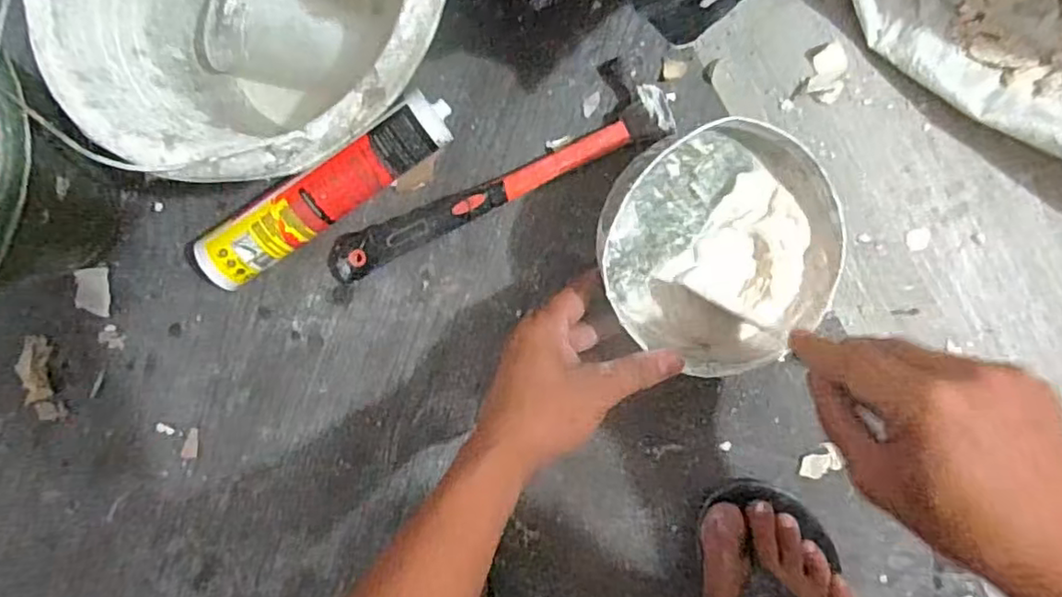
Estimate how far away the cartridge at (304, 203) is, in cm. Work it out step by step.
Opposite edges: (200, 274), (448, 105)
Actual span across the view ≈ 23.7 cm
Span in pixels = √((448 - 200)² + (274 - 105)²) = 300 px
Focal length ≈ 640 px
Depth = focal length · actual span / span in pixels = 640 · 23.7 / 300 = 50.6 cm
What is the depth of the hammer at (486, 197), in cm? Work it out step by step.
Opposite edges: (329, 271), (669, 101)
Actual span across the view ≈ 30.5 cm
Span in pixels = √((669 - 329)² + (271 - 101)²) = 380 px
Depth = focal length · actual span / span in pixels = 640 · 30.5 / 380 = 51.4 cm
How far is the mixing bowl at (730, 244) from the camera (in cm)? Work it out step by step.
Opposite edges: (724, 117), (724, 377)
Actual span across the view ≈ 18.7 cm
Span in pixels = 377 - 117 = 260 px
Depth = focal length · actual span / span in pixels = 640 · 18.7 / 260 = 46.0 cm
